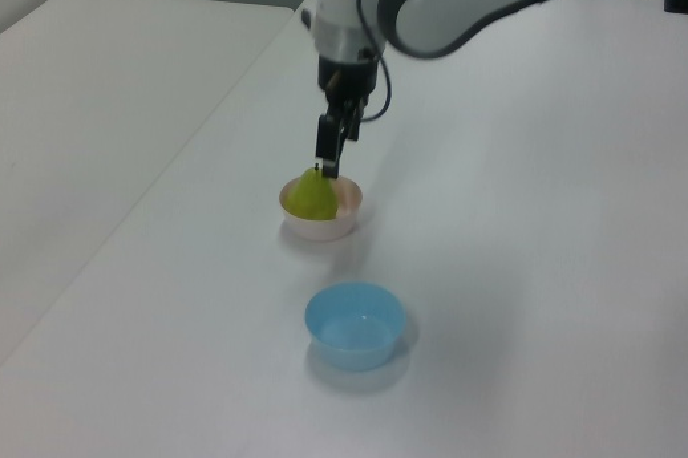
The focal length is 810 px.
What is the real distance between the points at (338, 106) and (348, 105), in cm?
1.9
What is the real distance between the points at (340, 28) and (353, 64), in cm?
6.1
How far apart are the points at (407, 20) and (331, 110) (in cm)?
21.5
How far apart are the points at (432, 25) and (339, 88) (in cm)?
19.6
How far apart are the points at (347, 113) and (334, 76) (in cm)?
5.9
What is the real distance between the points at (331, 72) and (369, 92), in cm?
5.8
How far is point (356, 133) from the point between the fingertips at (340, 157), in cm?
4.6
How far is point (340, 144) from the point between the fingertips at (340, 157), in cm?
7.4
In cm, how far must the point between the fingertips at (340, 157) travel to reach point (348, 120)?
8.6
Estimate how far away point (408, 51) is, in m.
0.851
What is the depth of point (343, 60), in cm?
95.6
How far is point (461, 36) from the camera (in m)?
0.827
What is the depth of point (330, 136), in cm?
99.5
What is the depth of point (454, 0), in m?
0.802
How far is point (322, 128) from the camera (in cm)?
99.3
